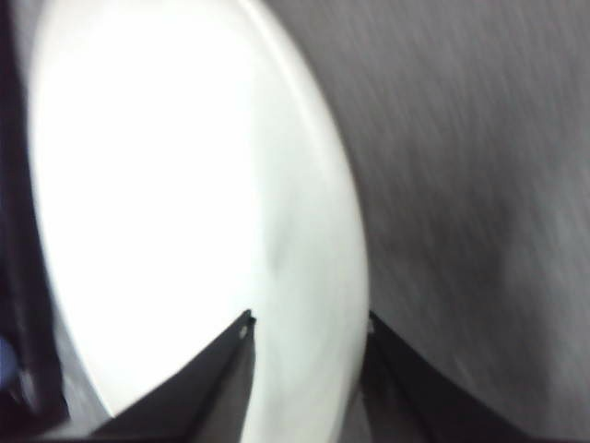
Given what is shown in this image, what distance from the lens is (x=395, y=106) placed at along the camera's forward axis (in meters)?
0.13

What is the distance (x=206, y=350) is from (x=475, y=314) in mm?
79

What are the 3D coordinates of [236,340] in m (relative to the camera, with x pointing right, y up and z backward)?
(-0.017, -0.029, -0.103)

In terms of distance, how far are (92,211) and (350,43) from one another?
0.529 ft

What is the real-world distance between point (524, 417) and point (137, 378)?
169 mm

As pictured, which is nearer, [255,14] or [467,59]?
[467,59]

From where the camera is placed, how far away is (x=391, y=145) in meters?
0.13

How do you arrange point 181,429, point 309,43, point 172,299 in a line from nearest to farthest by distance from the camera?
point 181,429, point 309,43, point 172,299

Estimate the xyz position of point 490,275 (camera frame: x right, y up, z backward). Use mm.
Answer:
(53, -16, -121)

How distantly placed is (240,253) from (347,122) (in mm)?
70

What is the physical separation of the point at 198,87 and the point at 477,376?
0.472 ft

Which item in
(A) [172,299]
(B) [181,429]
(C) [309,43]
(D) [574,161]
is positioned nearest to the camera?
(B) [181,429]

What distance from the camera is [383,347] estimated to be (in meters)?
0.10

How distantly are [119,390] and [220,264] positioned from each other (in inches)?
3.60

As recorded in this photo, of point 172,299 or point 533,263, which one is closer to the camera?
point 533,263

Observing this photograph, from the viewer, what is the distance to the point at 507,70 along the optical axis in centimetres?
11.0

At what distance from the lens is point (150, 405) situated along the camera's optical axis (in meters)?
0.08

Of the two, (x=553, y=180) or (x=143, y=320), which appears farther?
(x=143, y=320)

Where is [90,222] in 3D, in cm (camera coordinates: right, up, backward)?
(-11.3, -0.1, -22.1)

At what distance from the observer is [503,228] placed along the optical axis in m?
0.12

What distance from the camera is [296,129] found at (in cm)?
14.6

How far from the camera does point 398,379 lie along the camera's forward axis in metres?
0.09

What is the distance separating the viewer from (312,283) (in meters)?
0.15
